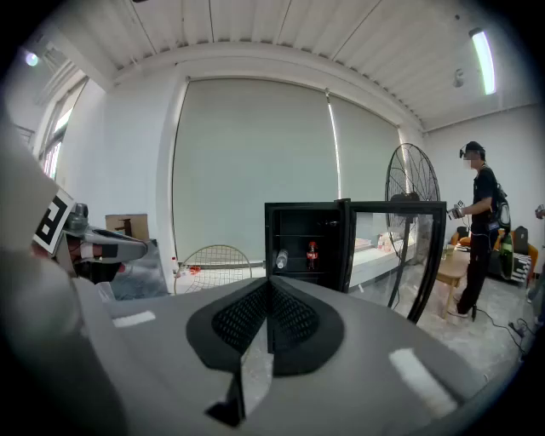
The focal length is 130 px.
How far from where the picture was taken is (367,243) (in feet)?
1.505

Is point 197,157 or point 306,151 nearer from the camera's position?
point 197,157

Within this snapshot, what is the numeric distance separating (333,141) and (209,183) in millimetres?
1418

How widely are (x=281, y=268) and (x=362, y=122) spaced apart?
2.186m

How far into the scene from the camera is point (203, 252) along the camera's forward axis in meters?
1.127

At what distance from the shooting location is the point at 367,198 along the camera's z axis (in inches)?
55.40

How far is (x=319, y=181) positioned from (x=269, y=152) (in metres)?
0.593

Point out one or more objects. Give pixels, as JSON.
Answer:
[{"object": "person", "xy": [477, 226]}, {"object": "standing fan", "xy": [410, 196]}, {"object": "clear bottle", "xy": [281, 260]}, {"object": "black mini fridge", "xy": [308, 241]}, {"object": "round wire basket", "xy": [214, 266]}]

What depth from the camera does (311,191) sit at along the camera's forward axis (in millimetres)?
1262

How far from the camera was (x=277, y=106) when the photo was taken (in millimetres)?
1160

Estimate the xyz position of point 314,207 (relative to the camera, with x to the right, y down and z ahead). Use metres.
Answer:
(0.211, -0.030, 0.561)

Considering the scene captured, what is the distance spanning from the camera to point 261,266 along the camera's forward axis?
1.239 m

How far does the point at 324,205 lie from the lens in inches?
21.91

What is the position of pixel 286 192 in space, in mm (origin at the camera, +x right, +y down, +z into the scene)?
(179, -203, 1218)

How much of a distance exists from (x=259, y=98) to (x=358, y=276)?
1.746 metres

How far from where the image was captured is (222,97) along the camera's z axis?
1.065 meters

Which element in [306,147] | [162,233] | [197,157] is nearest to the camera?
[162,233]

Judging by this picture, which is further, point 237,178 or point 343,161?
point 343,161
